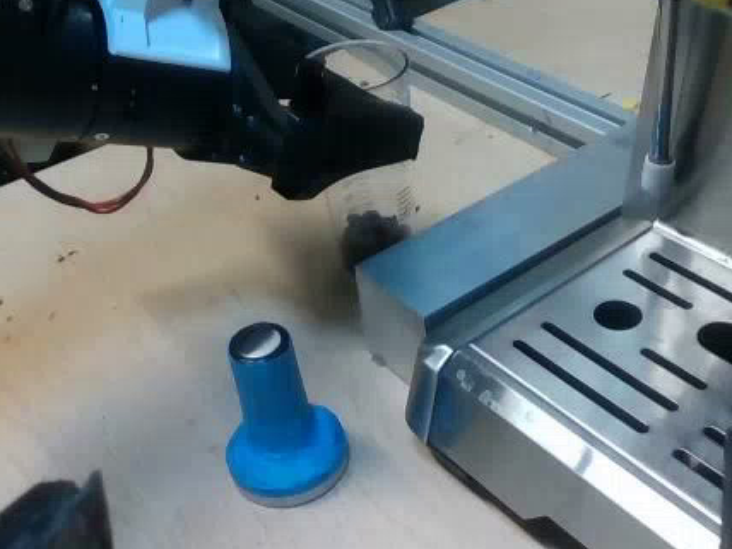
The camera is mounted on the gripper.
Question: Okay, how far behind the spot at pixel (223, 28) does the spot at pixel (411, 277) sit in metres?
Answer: 0.067 meters.

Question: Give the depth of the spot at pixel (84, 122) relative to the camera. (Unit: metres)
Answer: 0.354 meters.

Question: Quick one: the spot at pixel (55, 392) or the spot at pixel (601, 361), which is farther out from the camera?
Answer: The spot at pixel (55, 392).

